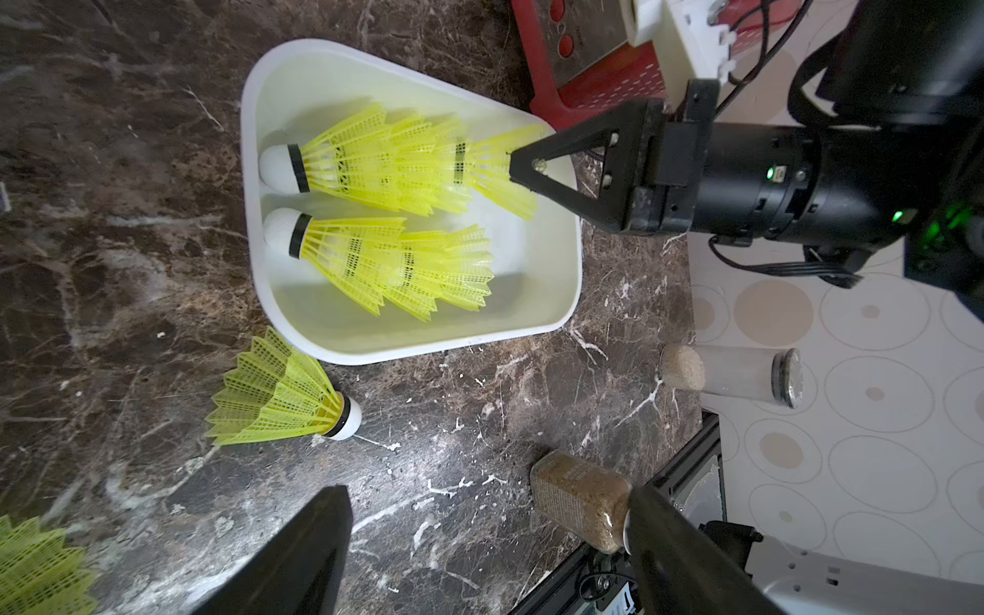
If a grayscale depth render shows close things white and distant things black, which would be blacker, the spice jar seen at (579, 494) or the shuttlecock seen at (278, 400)?
the spice jar
Which object has less sideways clearance from the picture's left border, the shuttlecock or the spice jar?
the shuttlecock
To move the shuttlecock onto the spot of the spice jar by the shortest path, which way does it go in the image, right or left?
right
If y grows downward from the top of the photo, does the shuttlecock have a bigger y than the spice jar?
no
Cropping away the upper part of the picture bit by bit, which of the shuttlecock or the spice jar is the last to remain?
the spice jar
After a horizontal flip (left swapped with right), which half of the image would the part of the white storage box seen at (312, 82) be in, right or left?
right
